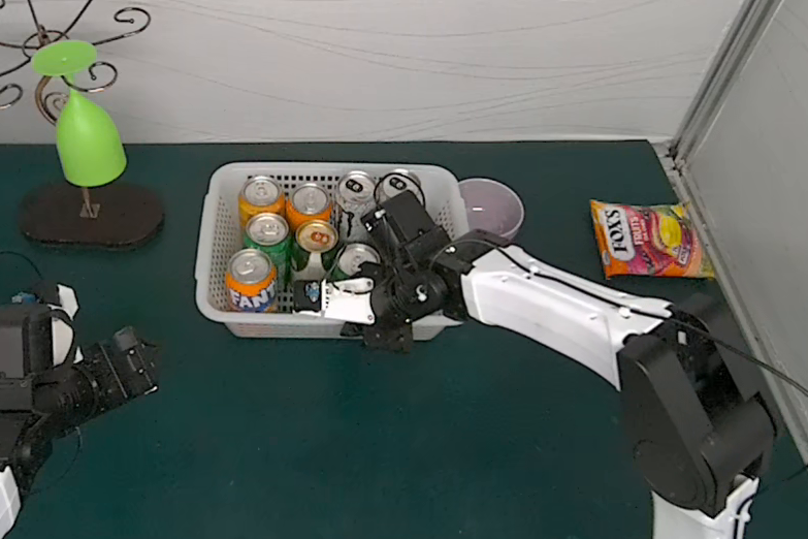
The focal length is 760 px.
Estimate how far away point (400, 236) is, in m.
0.765
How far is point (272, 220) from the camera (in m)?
0.999
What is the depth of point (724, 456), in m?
0.521
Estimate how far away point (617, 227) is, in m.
1.114
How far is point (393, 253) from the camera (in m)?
0.767
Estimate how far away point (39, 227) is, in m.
1.116
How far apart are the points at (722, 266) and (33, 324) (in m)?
1.019
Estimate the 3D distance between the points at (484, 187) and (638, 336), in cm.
61.0
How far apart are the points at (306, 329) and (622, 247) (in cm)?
48.9
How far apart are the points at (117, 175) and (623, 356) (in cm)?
66.4
